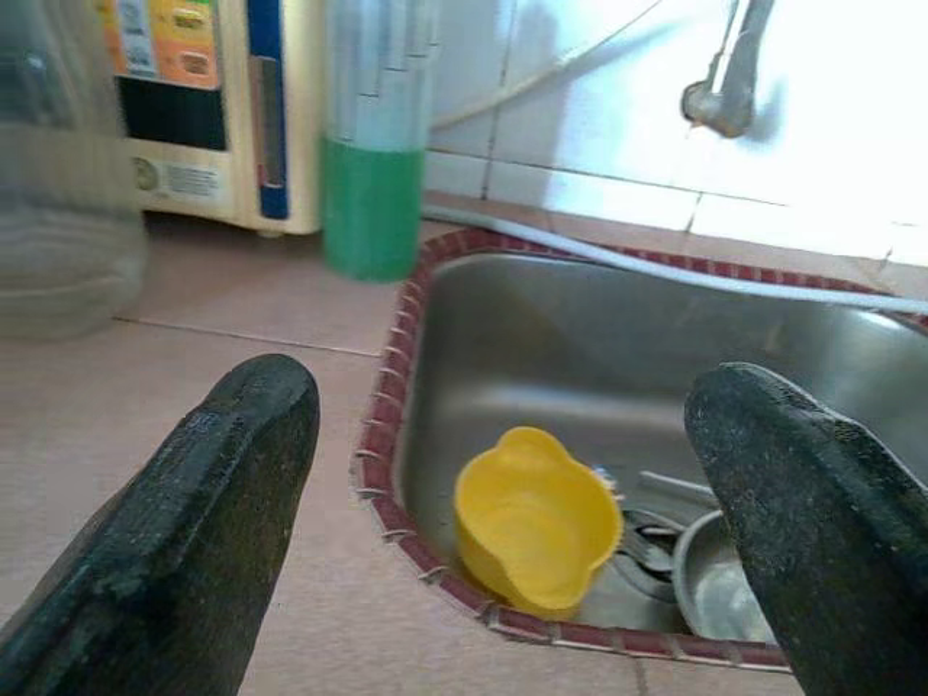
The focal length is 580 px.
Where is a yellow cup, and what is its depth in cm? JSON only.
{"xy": [535, 518], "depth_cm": 38.2}
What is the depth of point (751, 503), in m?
0.082
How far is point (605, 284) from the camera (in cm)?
46.0
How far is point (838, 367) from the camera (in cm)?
48.4
